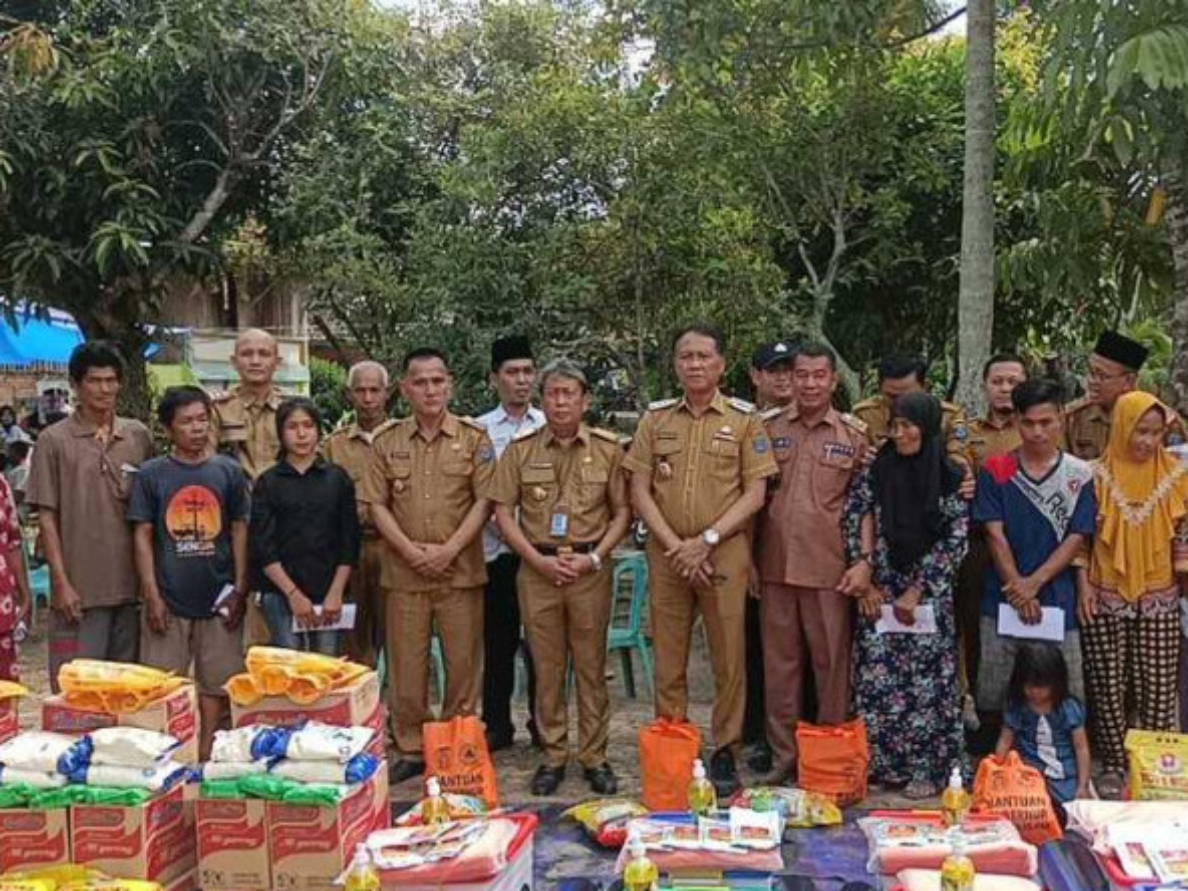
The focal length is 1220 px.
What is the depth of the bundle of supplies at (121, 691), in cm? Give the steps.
Edge pixels: (56, 676), (179, 688)
Physical size ~ 35.1 cm
Size in pixels = sqrt((179 - 56)**2 + (688 - 676)**2) = 124 px
Depth = focal length * physical size / size in pixels = 1220 * 35.1 / 124 = 345.3 cm
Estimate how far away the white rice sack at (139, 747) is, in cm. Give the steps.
Edge pixels: (91, 743), (178, 747)
Physical size ~ 23.5 cm
Size in pixels = sqrt((178 - 91)**2 + (747 - 743)**2) = 87 px
Depth = focal length * physical size / size in pixels = 1220 * 23.5 / 87 = 329.5 cm
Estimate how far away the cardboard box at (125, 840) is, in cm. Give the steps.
Edge pixels: (69, 835), (195, 835)
Physical size ~ 32.7 cm
Size in pixels = 195 - 69 = 126 px
Depth = focal length * physical size / size in pixels = 1220 * 32.7 / 126 = 316.6 cm
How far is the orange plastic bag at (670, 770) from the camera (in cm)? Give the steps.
Edge pixels: (668, 719), (668, 811)
Physical size ~ 32.1 cm
Size in pixels = 811 - 719 = 92 px
Depth = focal length * physical size / size in pixels = 1220 * 32.1 / 92 = 425.7 cm
